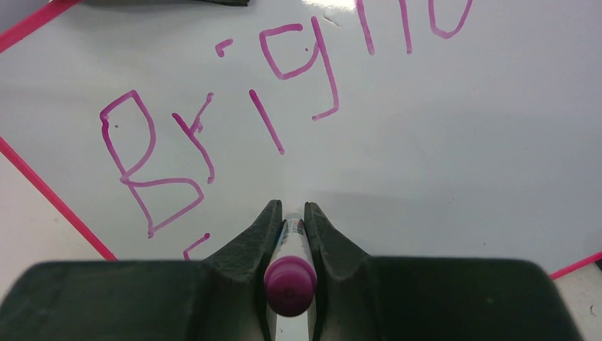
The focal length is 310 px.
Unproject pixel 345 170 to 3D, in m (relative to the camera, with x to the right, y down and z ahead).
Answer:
(0.027, 0.000, 0.180)

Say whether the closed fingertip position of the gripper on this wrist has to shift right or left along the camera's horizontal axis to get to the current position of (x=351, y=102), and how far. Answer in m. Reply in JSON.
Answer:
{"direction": "right", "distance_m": 0.032}

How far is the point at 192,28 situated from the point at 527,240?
246 mm

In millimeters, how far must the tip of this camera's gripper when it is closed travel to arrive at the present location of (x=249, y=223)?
48

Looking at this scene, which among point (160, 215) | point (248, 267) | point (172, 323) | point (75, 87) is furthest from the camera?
point (160, 215)

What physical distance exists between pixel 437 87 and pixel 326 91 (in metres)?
0.062

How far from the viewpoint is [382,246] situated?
0.656ft

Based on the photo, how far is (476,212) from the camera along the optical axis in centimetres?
19.7

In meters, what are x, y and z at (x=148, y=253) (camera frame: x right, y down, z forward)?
(-0.092, 0.052, 0.188)

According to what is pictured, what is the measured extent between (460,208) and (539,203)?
0.177 feet

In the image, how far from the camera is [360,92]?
6.51 inches

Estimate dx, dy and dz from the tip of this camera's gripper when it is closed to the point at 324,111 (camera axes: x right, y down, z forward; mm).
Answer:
(17, -50, 18)

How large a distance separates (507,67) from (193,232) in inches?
7.96

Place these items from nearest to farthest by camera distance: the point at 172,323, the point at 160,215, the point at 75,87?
the point at 172,323 → the point at 75,87 → the point at 160,215

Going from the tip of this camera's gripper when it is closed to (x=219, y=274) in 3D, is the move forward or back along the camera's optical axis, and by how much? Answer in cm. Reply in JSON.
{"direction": "back", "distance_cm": 10.9}

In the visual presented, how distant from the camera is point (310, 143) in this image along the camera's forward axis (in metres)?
0.173

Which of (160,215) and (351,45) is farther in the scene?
(160,215)

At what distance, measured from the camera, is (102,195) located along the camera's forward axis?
173 mm

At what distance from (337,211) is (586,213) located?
0.558 feet

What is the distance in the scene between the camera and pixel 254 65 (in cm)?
15.6

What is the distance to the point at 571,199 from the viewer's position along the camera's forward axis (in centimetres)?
19.9

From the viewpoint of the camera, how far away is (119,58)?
15.0 cm

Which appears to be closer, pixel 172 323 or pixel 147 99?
pixel 172 323

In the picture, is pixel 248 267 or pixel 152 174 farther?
pixel 152 174

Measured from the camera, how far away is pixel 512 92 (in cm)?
17.2

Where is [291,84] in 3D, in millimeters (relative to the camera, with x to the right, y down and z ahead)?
(-4, -44, 161)
